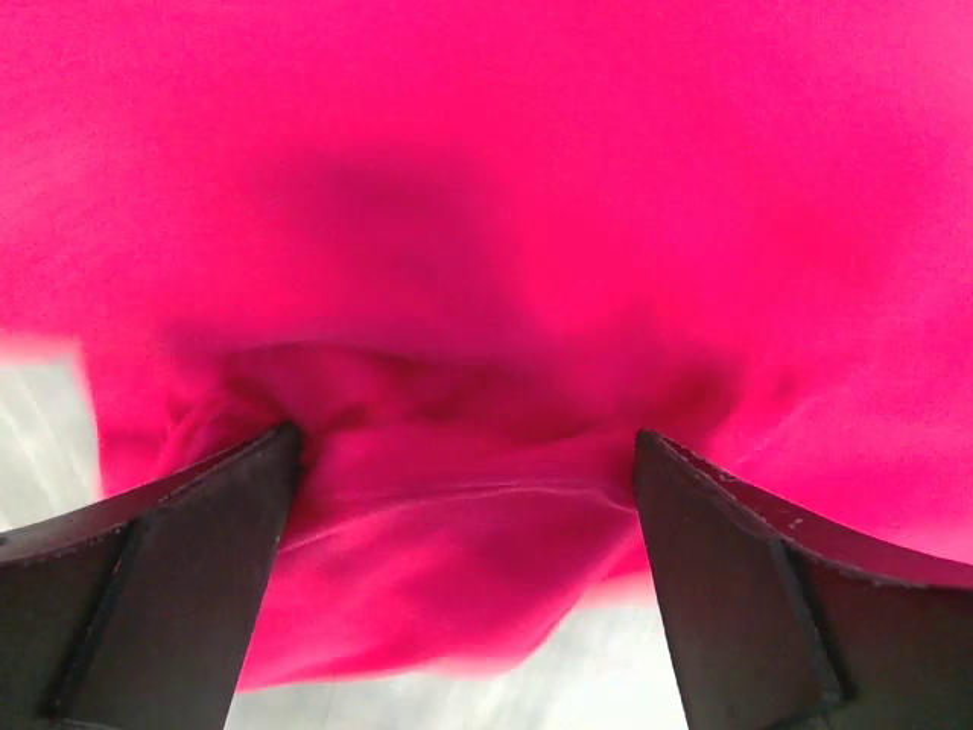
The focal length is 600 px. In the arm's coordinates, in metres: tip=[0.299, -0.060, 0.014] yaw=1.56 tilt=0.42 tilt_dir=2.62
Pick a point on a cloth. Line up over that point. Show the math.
Cloth: pixel (478, 239)
Where the gripper would land: (460, 439)
Offset right in the picture ≈ 0.004 m
Offset up in the picture ≈ 0.050 m
Picture right, in the arm's axes = (cos(yaw), sin(yaw)) = (cos(1.56), sin(1.56)) = (0.011, 1.000)
Picture up, in the arm's axes = (-sin(yaw), cos(yaw)) = (-1.000, 0.011)
Move = offset right * picture right + offset up * picture up = 0.004 * (0.011, 1.000) + 0.050 * (-1.000, 0.011) = (-0.050, 0.005) m
Target = tip + move = (0.299, -0.060) + (-0.050, 0.005) = (0.249, -0.055) m
Length of the move = sqrt((-0.050)^2 + 0.005^2) = 0.050 m
Lined up before the move (within 0.02 m)? 0.050 >= 0.02, so no
